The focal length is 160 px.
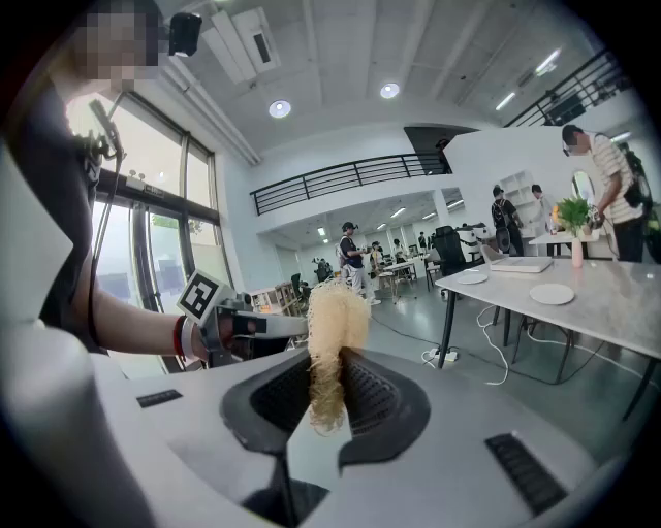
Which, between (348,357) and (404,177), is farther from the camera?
(404,177)

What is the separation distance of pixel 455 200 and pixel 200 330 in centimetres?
570.1

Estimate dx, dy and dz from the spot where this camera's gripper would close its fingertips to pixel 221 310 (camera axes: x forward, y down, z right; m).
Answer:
(0.074, 0.003, -0.139)

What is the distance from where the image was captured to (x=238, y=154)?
3192mm

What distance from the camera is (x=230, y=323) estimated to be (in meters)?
0.186

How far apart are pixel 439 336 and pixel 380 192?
3510mm

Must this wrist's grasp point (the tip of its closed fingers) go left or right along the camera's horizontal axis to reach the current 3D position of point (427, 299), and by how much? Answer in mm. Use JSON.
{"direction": "right", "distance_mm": 1610}

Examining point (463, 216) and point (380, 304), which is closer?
point (380, 304)

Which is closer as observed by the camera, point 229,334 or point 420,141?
point 229,334

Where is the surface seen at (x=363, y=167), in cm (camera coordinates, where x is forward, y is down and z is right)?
(367.0, -269.3, 84.7)

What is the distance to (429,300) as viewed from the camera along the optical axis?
2280 millimetres

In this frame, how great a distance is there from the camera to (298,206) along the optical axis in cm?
380.0

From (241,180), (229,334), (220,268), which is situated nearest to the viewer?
(229,334)

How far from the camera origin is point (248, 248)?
10.746 feet

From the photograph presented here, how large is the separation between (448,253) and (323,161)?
371.1 centimetres

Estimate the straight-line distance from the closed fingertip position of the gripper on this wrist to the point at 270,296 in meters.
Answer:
1.898

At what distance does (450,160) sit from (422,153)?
0.842m

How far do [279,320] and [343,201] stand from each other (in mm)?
3947

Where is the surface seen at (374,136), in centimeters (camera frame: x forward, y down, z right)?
(357.7, -377.5, 123.3)

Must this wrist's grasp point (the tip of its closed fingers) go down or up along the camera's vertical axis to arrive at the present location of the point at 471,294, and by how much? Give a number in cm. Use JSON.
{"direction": "down", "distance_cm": 4.6}

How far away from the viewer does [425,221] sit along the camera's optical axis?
483.3cm

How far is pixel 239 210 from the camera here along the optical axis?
3.164m

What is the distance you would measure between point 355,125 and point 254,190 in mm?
3466

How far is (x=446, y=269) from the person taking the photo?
6.980ft

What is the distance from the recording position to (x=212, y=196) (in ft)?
8.925

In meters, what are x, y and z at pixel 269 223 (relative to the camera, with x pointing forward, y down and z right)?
(3.849, -1.201, -1.624)

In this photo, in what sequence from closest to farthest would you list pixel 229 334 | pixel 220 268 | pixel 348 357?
pixel 348 357, pixel 229 334, pixel 220 268
